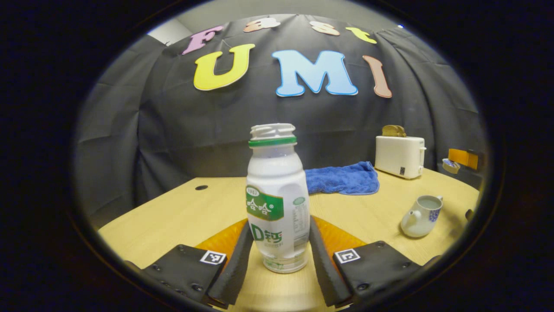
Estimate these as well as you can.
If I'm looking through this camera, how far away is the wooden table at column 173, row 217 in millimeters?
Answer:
265
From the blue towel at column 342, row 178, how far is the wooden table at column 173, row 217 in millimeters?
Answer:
530
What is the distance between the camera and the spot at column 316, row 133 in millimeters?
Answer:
547
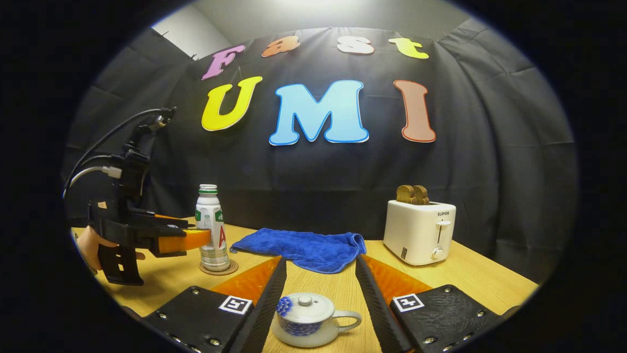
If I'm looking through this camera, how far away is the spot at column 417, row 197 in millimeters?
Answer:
413
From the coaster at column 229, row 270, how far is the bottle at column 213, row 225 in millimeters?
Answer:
128
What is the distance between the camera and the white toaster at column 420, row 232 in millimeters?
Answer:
313
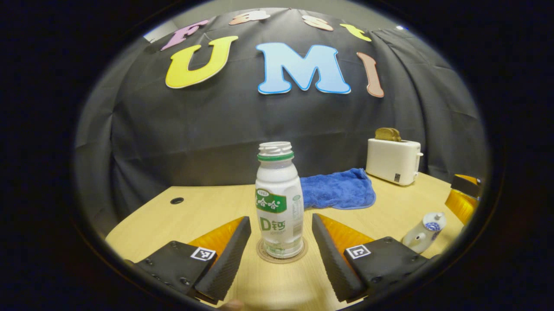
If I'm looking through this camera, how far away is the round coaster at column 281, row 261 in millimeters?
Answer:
168
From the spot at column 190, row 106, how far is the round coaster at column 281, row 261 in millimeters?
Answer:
580
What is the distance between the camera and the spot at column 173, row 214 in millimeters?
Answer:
303
